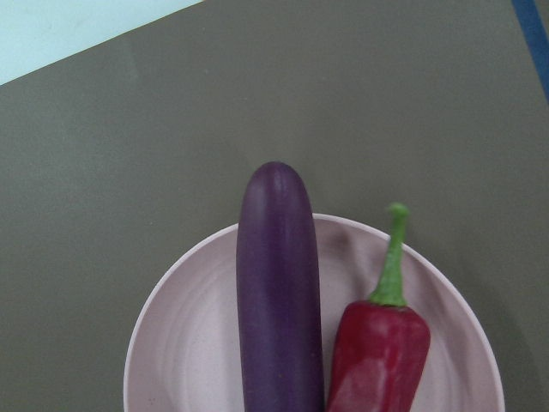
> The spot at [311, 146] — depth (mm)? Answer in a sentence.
The camera is separated from the spot at [311, 146] by 243mm.
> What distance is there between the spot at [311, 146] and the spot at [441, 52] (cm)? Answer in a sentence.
From the spot at [311, 146] to the spot at [441, 52] it is 9.1cm.
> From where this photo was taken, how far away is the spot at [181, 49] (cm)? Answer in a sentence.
From where the picture was taken, the spot at [181, 49] is about 26.1cm away.
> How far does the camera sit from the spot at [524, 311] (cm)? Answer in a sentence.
Seen from the camera, the spot at [524, 311] lies at a depth of 21.8cm.
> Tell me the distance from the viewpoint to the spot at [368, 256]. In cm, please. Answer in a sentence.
Seen from the camera, the spot at [368, 256] lies at a depth of 22.1cm.
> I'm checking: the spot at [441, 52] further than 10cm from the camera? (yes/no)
yes
